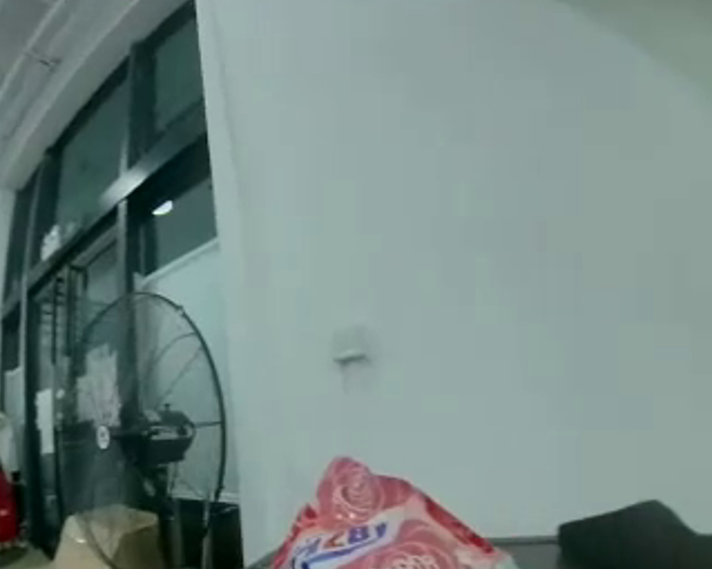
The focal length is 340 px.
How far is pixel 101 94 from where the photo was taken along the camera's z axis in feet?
9.73

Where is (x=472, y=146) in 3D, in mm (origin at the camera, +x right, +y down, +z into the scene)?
(317, -374, 988)

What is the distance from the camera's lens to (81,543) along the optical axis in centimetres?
79.4

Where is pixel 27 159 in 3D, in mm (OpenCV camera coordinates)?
(-3768, -1952, 3152)

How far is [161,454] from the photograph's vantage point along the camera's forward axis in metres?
0.73

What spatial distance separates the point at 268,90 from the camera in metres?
1.32

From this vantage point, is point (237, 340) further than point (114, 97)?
No

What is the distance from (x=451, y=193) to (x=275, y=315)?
0.59m

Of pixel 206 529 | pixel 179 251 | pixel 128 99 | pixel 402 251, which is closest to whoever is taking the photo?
pixel 402 251

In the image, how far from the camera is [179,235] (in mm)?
1880

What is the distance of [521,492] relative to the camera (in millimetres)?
703

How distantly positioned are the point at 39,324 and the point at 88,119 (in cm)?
230.4

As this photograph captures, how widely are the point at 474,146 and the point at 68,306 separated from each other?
2.69m

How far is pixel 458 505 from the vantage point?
28.59 inches

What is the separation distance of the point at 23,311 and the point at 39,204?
50.91 inches

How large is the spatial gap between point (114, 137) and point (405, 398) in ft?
10.55

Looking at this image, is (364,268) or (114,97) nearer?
(364,268)

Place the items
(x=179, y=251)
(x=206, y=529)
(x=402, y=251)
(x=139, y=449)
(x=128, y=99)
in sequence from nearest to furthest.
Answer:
(x=139, y=449), (x=402, y=251), (x=206, y=529), (x=179, y=251), (x=128, y=99)

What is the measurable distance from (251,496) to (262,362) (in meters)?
0.41

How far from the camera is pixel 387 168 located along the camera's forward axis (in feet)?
3.44

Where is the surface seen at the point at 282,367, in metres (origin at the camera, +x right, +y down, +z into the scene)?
(-0.206, 0.233, 0.965)

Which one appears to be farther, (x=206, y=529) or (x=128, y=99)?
(x=128, y=99)

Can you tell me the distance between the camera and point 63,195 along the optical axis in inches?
110.82
